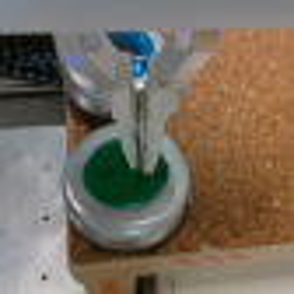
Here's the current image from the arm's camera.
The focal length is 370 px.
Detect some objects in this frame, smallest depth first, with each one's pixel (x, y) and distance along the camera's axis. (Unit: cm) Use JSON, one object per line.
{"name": "round silver tin", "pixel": [113, 229], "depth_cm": 18.0}
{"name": "round silver tin", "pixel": [85, 96], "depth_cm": 21.8}
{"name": "blue plastic object", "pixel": [138, 43], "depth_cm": 22.3}
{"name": "black keyboard", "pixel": [29, 64], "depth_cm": 183.5}

